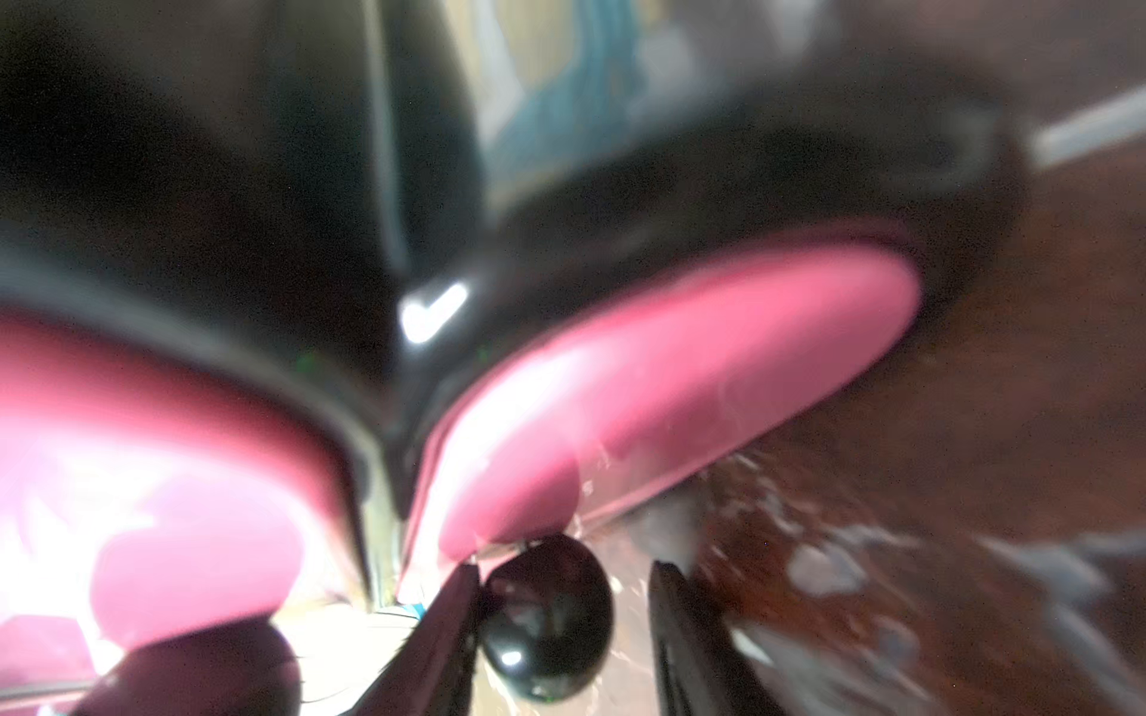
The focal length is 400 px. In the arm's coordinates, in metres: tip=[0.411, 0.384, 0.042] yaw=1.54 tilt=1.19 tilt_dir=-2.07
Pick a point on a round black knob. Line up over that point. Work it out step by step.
Round black knob: at (545, 625)
Going straight down, the gripper lands at: (565, 581)
Gap right in the image: about 0.012 m (as if seen from straight overhead; perspective puts the point's pixel left of the landing spot)
Gap up in the image: about -0.001 m
Image right, in the arm's axes = (cos(yaw), sin(yaw)) = (cos(1.54), sin(1.54)) = (0.031, 1.000)
Image up, in the arm's axes = (-sin(yaw), cos(yaw)) = (-1.000, 0.031)
Move = gap right * image right + gap up * image up = 0.012 * (0.031, 1.000) + (-0.001) * (-1.000, 0.031) = (0.001, 0.012) m
New position = tip + move = (0.411, 0.384) + (0.001, 0.012) = (0.412, 0.396) m
Distance to move = sqrt(0.001^2 + 0.012^2) = 0.012 m
Lined up before moving (within 0.02 m)? 0.012 < 0.02, so yes
